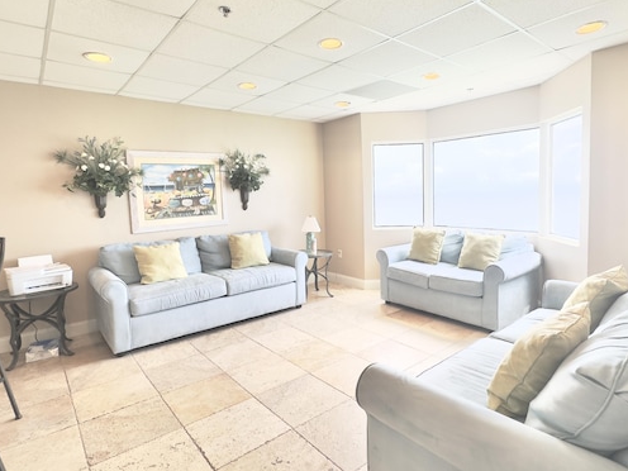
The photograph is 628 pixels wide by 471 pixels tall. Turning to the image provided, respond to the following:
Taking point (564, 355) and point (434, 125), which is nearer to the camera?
point (564, 355)

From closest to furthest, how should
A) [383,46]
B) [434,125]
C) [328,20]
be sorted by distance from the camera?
[328,20]
[383,46]
[434,125]

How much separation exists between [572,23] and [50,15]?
131 inches

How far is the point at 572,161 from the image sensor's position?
3411 millimetres

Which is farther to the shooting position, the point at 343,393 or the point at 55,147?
the point at 55,147

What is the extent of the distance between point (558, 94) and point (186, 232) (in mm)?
4426

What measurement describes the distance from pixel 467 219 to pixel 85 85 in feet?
15.4

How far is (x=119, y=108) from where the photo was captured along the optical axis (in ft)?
12.9

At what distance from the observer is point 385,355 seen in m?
3.15

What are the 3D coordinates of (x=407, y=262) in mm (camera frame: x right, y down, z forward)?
(1181, 335, 4408)

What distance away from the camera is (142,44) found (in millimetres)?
2553

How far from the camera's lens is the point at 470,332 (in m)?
3.55

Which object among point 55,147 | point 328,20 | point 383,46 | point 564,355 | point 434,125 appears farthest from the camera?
point 434,125

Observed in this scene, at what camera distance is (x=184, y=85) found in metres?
3.54

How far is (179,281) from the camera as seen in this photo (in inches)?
148

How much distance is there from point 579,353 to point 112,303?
3.32 meters

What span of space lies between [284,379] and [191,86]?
2918 millimetres

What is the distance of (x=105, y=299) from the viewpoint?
10.6ft

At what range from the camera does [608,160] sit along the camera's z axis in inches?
111

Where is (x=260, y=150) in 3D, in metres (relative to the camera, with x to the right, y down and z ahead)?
(-0.75, -1.22, 4.98)

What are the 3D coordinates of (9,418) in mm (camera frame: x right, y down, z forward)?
(-1993, 1195, 2503)

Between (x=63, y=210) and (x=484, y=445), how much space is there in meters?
4.18

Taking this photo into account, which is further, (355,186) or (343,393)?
(355,186)
